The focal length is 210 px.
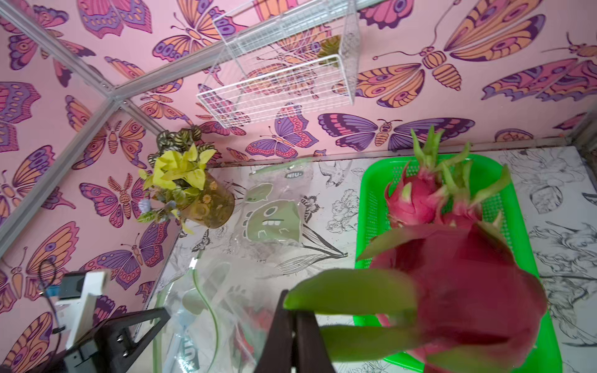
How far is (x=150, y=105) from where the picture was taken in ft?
2.40

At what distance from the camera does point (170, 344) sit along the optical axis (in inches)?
13.03

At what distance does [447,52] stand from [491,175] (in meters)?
0.24

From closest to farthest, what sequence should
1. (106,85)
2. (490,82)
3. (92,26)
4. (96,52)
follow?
(490,82) → (92,26) → (96,52) → (106,85)

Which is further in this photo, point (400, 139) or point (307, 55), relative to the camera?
point (400, 139)

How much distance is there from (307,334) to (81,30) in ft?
2.74

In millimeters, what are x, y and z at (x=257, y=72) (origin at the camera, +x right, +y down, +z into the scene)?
(-89, -262, 532)

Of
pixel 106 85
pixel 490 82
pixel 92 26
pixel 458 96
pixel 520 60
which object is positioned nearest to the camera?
pixel 520 60

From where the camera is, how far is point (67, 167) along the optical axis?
0.59 metres

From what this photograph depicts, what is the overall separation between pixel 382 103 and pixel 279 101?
10.70 inches

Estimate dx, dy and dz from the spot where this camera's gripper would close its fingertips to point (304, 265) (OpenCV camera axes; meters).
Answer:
(0.030, 0.158, 0.473)

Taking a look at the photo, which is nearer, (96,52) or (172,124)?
(96,52)

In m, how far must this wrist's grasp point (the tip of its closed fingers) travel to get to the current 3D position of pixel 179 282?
0.31

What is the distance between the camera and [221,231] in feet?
2.45

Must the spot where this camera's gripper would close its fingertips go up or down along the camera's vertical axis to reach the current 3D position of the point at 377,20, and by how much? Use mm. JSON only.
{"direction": "up", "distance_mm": 331}

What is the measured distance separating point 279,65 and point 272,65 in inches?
0.74

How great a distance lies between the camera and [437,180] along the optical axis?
17.31 inches

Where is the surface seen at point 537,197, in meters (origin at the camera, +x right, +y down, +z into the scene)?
(0.506, 0.028, 0.432)

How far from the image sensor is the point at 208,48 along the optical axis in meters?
0.48

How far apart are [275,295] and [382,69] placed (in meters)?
0.58

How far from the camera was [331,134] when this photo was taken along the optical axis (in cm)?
65.7

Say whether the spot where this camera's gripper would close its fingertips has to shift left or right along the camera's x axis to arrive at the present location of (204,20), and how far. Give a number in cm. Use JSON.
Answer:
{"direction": "left", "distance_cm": 19.3}

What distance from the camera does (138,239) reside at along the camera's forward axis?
2.531ft

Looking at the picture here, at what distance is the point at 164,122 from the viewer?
2.611 feet

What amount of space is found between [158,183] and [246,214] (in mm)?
254

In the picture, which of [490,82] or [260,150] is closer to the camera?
[490,82]

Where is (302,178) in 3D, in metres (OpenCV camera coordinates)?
(0.031, -0.015, 0.708)
